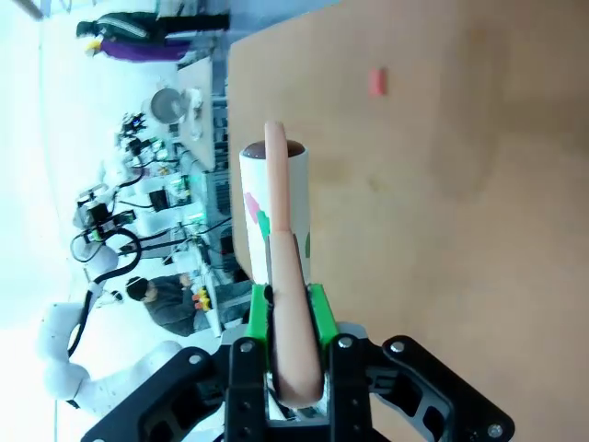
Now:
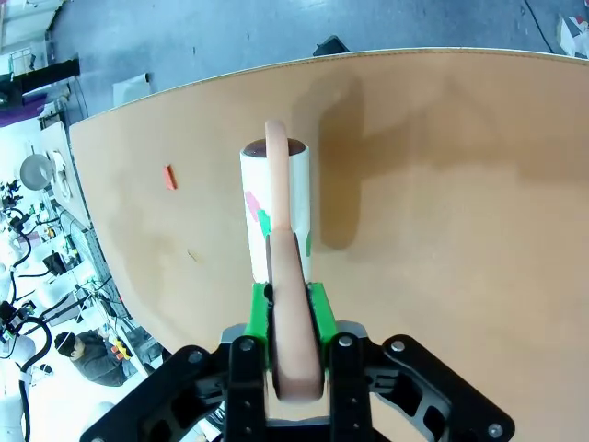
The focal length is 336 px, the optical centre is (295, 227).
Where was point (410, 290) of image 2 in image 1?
out of view
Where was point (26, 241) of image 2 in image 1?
[140, 166]
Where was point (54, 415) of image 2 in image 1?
[108, 342]
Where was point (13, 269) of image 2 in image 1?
[118, 189]
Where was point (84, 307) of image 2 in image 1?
[177, 249]
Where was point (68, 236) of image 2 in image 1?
[184, 176]
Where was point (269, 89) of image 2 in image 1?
out of view
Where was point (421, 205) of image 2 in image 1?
out of view
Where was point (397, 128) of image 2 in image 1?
out of view
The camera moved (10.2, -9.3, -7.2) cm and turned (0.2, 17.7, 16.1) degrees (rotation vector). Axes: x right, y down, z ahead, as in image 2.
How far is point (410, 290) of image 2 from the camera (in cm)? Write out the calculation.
Match in image 1: out of view, so can't triangulate
Estimated depth ≈ 23.8 cm
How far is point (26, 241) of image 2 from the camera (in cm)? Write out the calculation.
Match in image 1: (140, 166)
Lens distortion: too large to triangulate
Estimated depth ≈ 146.0 cm
